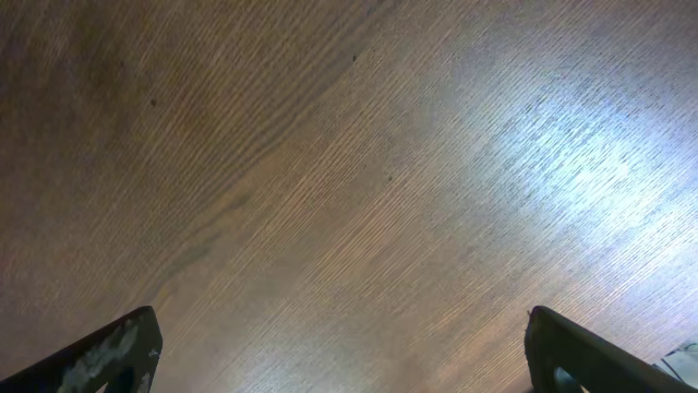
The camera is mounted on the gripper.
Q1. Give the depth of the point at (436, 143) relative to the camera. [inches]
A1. 9.2

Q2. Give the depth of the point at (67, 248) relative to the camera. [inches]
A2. 9.8

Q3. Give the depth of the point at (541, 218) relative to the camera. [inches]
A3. 10.1

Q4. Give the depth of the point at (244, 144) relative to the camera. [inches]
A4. 8.9

